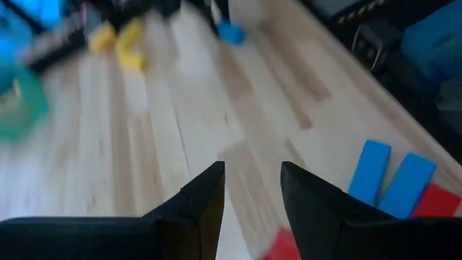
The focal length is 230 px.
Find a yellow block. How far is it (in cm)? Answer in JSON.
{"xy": [102, 39], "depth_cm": 54.5}
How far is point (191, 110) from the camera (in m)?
0.377
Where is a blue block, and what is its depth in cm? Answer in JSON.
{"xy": [414, 173], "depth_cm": 22.3}
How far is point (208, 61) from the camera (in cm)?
41.9
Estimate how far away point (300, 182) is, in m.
0.083
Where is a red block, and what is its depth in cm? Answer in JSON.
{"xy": [438, 203], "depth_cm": 20.7}
